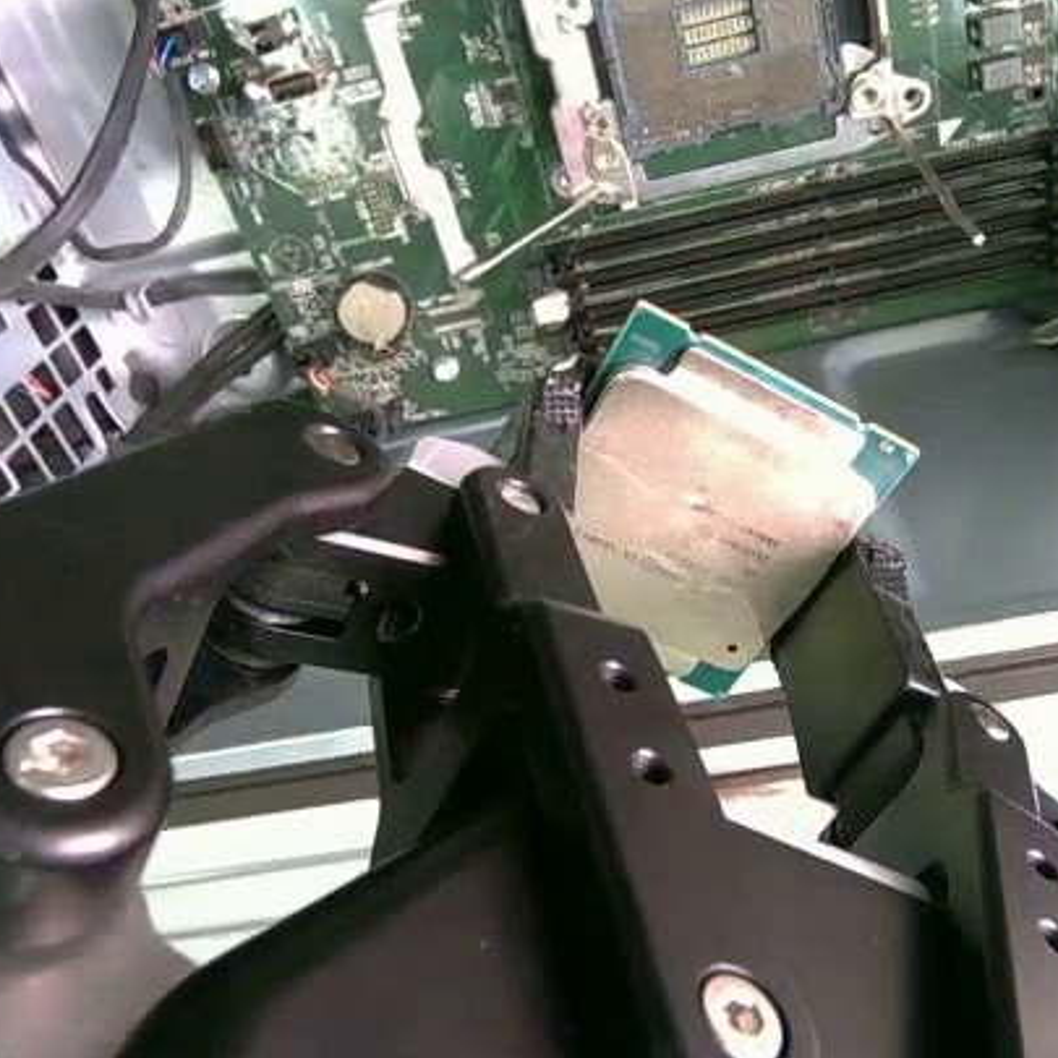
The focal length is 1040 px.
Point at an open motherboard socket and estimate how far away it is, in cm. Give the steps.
Location: (722, 37)
Opposite edges: (605, 51), (832, 15)
Span in the image = √((832 - 605)² + (51 - 15)²) = 230 px
Actual span ≈ 5.8 cm
Depth = focal length · actual span / span in the image = 1040 · 5.8 / 230 = 26.2 cm
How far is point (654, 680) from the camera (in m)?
0.091
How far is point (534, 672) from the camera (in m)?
0.087
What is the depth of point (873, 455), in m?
0.152
